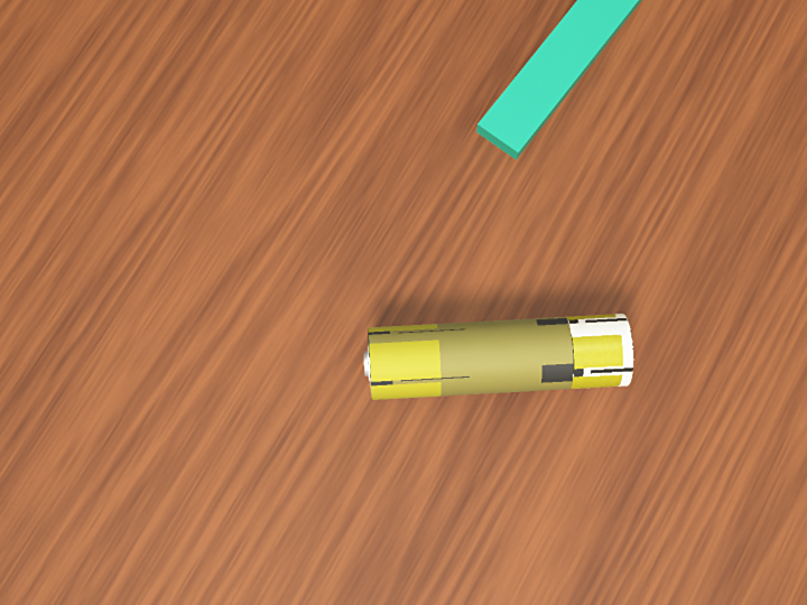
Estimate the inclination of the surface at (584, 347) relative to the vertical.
roughly 85 degrees
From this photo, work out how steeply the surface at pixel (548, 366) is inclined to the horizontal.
roughly 32 degrees
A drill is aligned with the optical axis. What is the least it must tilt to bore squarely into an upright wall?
roughly 76 degrees
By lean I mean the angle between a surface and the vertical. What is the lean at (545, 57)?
roughly 90 degrees
